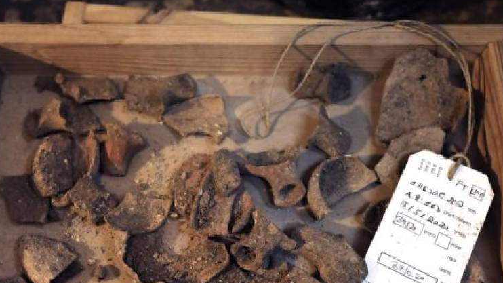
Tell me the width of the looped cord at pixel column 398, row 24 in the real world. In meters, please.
I'd put it at 0.13 metres.
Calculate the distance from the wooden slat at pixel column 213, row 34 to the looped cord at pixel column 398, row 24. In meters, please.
Best guess: 0.12 metres.
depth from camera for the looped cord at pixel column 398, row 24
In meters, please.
Its depth is about 0.55 metres.
